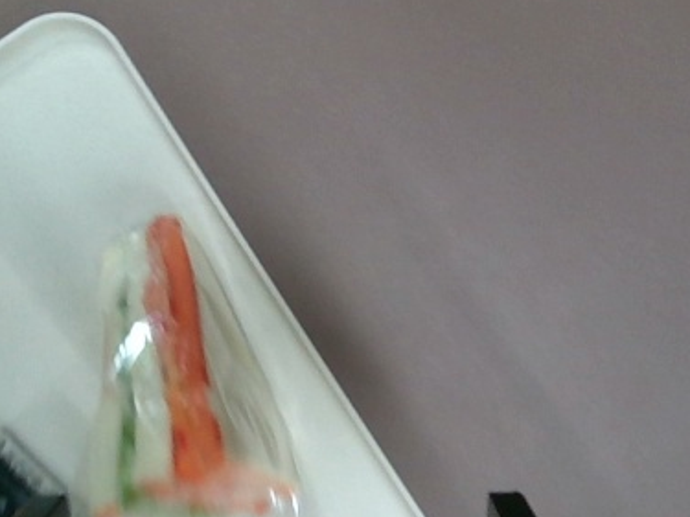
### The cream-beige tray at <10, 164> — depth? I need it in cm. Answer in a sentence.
The camera sees the cream-beige tray at <10, 164> at a depth of 35.2 cm.

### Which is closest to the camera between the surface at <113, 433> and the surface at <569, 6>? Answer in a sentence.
Measured from the camera, the closer of the surface at <113, 433> and the surface at <569, 6> is the surface at <113, 433>.

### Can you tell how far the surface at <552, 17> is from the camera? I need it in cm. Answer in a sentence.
From where the picture was taken, the surface at <552, 17> is about 35.5 cm away.

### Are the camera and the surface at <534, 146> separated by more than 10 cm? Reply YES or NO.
YES

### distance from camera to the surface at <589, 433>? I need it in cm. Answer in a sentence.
The camera depth at the surface at <589, 433> is 34.6 cm.

